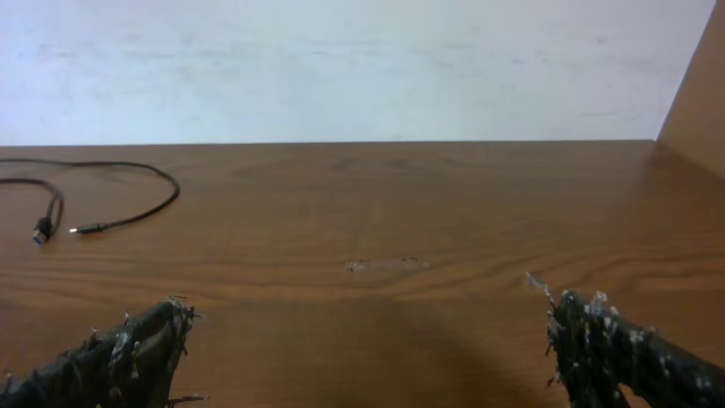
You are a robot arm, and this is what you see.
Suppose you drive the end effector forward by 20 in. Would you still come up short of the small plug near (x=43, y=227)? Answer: No.
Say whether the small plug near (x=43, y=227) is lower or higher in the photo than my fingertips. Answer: Higher.
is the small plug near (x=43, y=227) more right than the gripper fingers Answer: No.
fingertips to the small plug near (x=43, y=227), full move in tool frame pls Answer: 13.2 in to the left; 4.4 in down; 10.4 in forward.
